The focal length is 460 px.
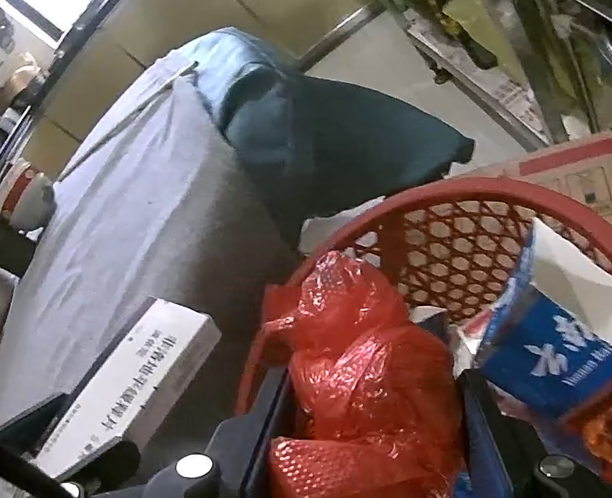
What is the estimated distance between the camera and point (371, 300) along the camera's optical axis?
0.114 m

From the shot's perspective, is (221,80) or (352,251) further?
(221,80)

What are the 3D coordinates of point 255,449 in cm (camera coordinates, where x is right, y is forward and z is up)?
(-1.1, 8.7, -4.1)

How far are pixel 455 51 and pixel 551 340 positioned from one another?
87.5 cm

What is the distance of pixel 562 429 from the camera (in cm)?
18.2

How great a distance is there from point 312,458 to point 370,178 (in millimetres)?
374

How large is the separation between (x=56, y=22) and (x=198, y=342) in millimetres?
2416

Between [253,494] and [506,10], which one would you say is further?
[506,10]

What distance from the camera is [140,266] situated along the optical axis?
324 millimetres

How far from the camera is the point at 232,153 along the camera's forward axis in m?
0.317

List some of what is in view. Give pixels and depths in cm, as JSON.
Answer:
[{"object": "red plastic bag", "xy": [362, 405], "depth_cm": 9.6}, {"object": "blue carton", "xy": [563, 360], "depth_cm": 15.7}]

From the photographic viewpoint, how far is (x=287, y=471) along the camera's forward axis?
85mm

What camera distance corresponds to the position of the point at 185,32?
1.507m

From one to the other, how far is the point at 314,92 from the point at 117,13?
4.602ft

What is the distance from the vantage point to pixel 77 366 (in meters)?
0.352

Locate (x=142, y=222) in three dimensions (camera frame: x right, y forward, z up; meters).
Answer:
(-0.145, 0.385, 0.023)

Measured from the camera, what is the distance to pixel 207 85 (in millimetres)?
433

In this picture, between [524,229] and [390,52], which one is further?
[390,52]
